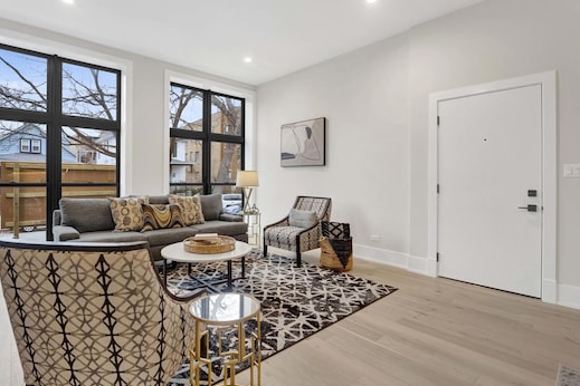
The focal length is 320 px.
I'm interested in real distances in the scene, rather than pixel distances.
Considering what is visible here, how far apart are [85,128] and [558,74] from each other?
5.51 meters

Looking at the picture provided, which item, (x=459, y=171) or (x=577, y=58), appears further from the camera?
(x=459, y=171)

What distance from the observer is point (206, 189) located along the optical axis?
5.69m

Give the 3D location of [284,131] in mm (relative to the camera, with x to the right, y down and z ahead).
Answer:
(-109, -1116, 5578)

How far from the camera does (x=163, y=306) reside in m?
1.31

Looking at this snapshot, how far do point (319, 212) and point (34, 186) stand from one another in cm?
377

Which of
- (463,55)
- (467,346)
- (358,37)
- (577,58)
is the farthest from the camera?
(358,37)

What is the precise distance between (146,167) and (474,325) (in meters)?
4.41

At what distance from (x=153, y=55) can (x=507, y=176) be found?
15.9 feet

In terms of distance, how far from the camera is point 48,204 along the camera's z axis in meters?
4.02

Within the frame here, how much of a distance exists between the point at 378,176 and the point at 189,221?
262cm

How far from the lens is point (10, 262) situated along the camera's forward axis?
1168 millimetres

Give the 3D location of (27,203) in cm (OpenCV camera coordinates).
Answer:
(-335, 13, 389)

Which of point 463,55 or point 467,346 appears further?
point 463,55

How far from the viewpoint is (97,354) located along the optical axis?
4.17 feet

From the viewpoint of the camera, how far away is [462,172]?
3556mm

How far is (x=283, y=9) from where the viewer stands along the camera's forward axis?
11.2ft

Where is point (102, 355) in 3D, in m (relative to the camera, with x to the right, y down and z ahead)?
(-0.76, 0.65, 1.27)

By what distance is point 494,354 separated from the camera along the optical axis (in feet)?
7.18

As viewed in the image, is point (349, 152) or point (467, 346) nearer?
point (467, 346)

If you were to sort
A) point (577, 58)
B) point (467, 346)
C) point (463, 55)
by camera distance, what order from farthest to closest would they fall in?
1. point (463, 55)
2. point (577, 58)
3. point (467, 346)

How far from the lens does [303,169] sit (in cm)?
536

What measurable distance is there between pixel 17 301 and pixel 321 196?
13.6ft
